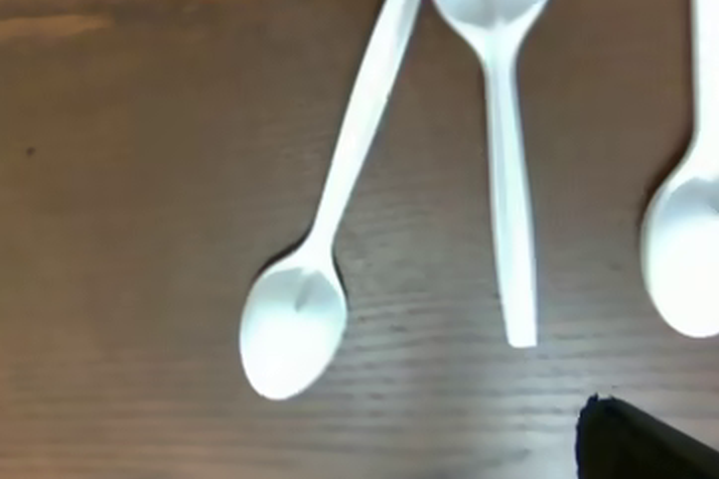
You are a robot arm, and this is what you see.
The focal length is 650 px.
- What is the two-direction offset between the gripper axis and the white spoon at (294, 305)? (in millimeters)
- Right: 11 millimetres / down: 61 millimetres.
